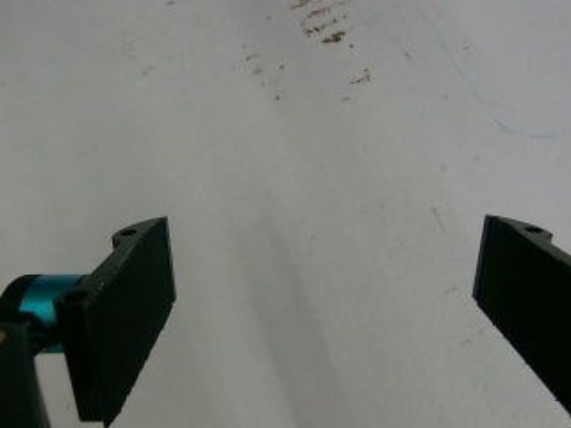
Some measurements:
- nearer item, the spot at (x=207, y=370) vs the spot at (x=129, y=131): spot at (x=207, y=370)
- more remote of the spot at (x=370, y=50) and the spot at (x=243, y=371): spot at (x=370, y=50)
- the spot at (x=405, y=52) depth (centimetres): 24.6
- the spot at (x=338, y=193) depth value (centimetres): 22.1
